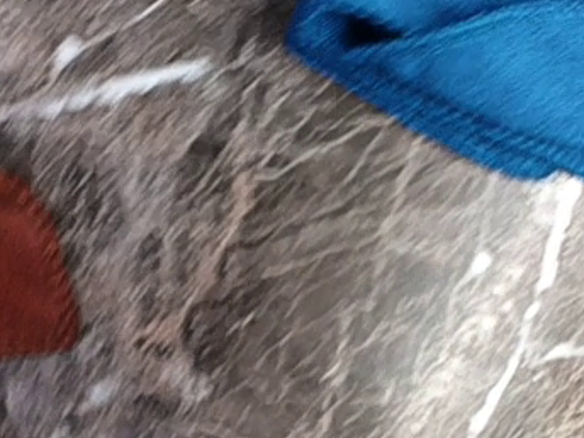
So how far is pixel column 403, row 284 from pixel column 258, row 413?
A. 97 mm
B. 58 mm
B
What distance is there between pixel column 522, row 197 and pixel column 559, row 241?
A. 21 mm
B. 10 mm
A
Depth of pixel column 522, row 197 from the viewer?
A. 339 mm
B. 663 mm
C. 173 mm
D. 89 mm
C
